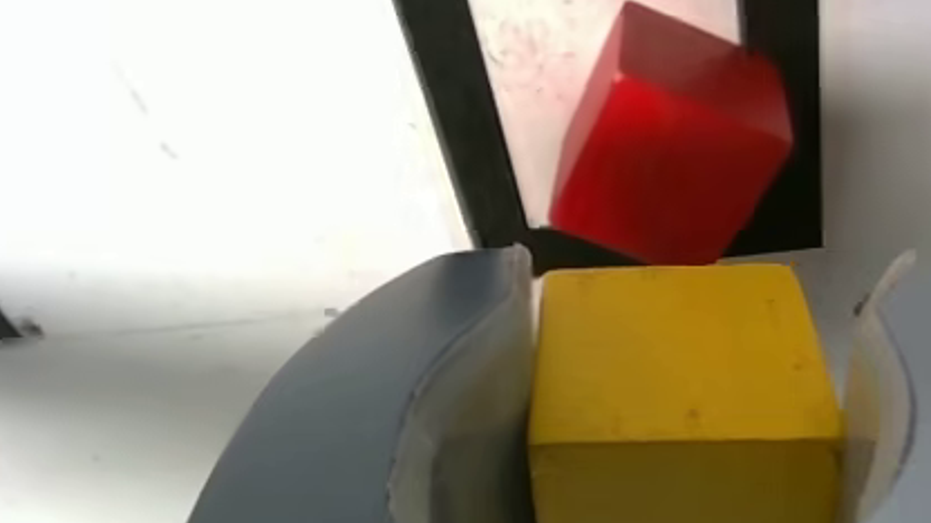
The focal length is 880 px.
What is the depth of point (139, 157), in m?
0.25
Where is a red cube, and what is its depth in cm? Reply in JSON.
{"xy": [681, 130], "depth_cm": 17.8}
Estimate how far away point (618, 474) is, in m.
0.11
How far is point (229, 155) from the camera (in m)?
0.24
